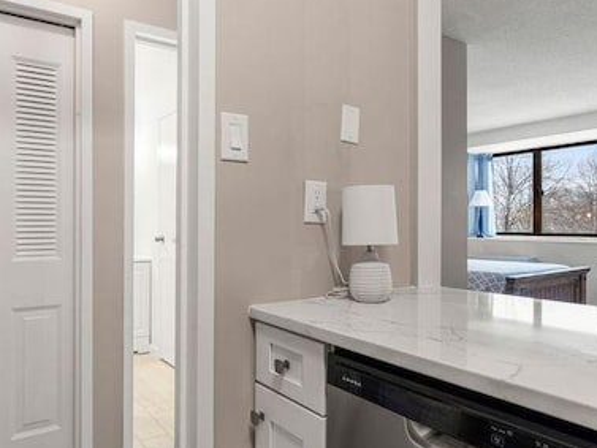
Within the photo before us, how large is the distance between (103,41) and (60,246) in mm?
908

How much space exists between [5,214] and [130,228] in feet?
1.61

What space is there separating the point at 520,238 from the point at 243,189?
685 cm

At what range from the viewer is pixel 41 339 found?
2.15 meters

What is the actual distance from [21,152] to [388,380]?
72.6 inches

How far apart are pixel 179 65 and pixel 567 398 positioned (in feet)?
3.82

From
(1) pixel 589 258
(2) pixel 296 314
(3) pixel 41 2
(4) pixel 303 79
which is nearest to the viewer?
(2) pixel 296 314

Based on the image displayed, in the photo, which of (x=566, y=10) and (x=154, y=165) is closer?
(x=566, y=10)

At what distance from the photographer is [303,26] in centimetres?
149

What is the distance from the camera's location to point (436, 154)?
1.75m

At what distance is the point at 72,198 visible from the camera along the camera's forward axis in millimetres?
2225

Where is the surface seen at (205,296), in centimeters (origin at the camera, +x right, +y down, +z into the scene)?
(-24, 18, 129)

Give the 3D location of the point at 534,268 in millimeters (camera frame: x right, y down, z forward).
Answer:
(2332, 439, 5028)

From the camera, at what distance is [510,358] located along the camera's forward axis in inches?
33.5

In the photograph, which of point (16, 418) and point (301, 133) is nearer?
point (301, 133)

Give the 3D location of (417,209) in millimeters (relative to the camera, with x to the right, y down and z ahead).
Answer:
(397, -48, 1706)

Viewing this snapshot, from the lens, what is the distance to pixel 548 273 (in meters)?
4.67

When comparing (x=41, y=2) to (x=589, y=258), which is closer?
(x=41, y=2)

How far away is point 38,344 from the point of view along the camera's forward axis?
2.15 meters

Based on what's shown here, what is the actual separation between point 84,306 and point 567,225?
657cm

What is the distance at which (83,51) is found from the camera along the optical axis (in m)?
2.18

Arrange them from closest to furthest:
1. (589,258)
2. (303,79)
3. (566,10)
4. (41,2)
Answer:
(303,79) < (41,2) < (566,10) < (589,258)

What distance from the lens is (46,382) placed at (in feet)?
7.10
